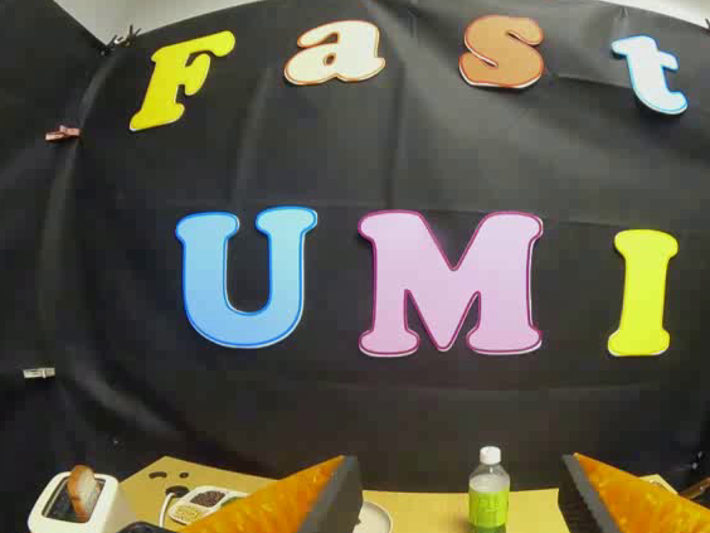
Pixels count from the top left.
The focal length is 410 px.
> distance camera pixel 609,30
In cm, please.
approx. 68 cm
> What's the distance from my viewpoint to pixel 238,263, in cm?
approx. 85 cm
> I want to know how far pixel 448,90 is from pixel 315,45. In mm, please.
approx. 367 mm
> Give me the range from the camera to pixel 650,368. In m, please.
approx. 0.65 m
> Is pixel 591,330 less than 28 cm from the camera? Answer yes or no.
no
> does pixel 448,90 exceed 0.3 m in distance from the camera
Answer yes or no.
yes
